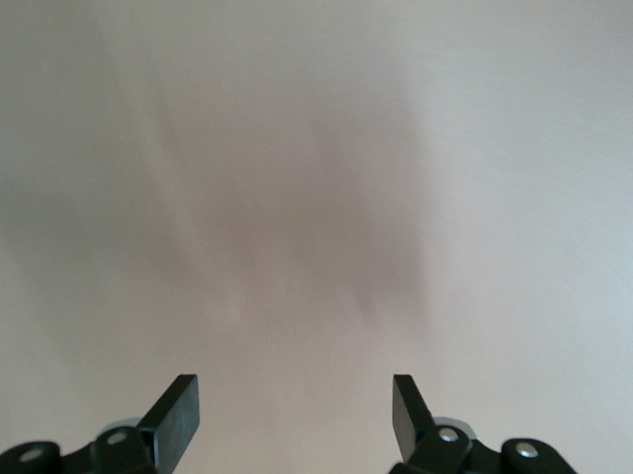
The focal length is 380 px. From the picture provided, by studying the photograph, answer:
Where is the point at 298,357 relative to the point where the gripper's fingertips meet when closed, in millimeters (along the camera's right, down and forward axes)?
(-3, 11, 76)

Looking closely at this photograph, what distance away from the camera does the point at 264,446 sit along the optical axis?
0.871ft

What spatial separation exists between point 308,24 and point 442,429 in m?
0.18

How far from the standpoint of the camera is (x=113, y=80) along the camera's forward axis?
0.666ft

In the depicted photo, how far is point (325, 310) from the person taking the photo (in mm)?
229

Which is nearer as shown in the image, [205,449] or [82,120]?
[82,120]

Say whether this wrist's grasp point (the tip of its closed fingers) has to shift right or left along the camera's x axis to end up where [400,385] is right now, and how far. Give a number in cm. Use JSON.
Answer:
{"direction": "right", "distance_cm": 4.0}

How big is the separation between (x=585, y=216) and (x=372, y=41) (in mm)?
140

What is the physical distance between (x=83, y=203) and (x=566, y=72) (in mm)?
266

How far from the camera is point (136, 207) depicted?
0.732 feet

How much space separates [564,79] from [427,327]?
0.473ft

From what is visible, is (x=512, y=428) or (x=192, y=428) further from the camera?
(x=512, y=428)

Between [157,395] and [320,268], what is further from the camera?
[157,395]

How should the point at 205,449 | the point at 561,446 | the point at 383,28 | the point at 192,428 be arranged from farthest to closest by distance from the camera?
the point at 205,449 > the point at 561,446 > the point at 383,28 > the point at 192,428

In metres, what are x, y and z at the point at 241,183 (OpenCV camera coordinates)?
(-0.043, -0.032, 0.211)

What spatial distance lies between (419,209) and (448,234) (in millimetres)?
21

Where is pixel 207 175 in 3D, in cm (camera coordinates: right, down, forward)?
(-6.2, -3.7, 21.2)

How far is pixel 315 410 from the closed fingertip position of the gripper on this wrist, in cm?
10.0

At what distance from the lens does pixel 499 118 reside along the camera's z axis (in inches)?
7.35

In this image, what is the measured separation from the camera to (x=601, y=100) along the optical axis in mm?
179

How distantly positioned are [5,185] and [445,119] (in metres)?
0.26

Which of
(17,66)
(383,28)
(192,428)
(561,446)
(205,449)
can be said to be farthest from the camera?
(205,449)

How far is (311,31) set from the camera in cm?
18.5

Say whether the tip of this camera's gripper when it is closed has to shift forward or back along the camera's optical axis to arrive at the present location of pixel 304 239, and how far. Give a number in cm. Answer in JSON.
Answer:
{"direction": "forward", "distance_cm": 5.3}

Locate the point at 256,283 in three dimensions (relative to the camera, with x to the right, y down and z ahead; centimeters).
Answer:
(-3.7, 2.5, 22.9)

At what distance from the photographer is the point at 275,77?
0.19 m

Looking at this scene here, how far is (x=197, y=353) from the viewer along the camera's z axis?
0.25 meters
